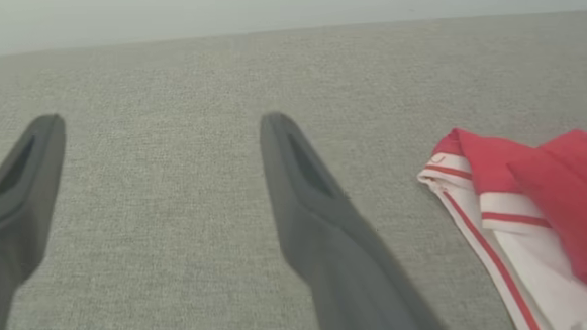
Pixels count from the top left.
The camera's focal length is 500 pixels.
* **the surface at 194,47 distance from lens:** 461 millimeters.
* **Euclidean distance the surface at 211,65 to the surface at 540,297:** 291 millimeters.
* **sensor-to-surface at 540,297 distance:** 237 millimeters.
